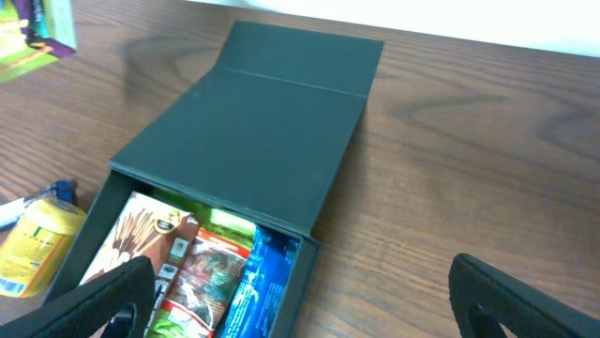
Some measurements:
> Which horizontal and vertical shift centers the end effector on the blue packet at [257, 299], in cm?
3.5 left, 13.7 down
> Which side would I find the box at [242, 148] on relative to my fingers, left or right?
left
> Please report the distance between the fingertips and the yellow can. Use cm. Just the number.
33.7
> Measured only along the gripper's pointing direction, how far away from the fingertips is the box at [242, 148], in cm? Just the number.
19.7
> After a 20 cm push forward along its pointing axis, is the end effector still shy of the blue packet at [257, 299]? Return a boolean.
false
